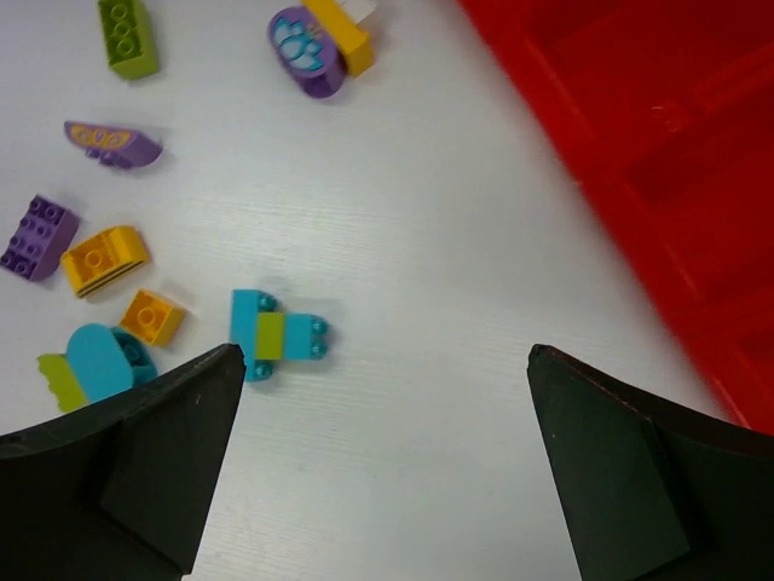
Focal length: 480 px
1. If the purple lego seen at (x=44, y=235) started tipping sideways toward the purple brick seen at (x=307, y=51), which side of the purple lego seen at (x=44, y=235), left or right as the camera sees it, would need a brace? Answer in JSON.
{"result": "right"}
2. Which side of the gripper, right or left, faces away from the purple lego seen at (x=44, y=235) in the camera image? Answer in JSON.
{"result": "right"}
3. If you scatter-plot the objects' pixel coordinates on matplotlib's default y-up axes without inverting them, which of the purple brick seen at (x=307, y=51) or the purple lego seen at (x=44, y=235) is plotted lower? Answer in JSON.
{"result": "the purple brick"}
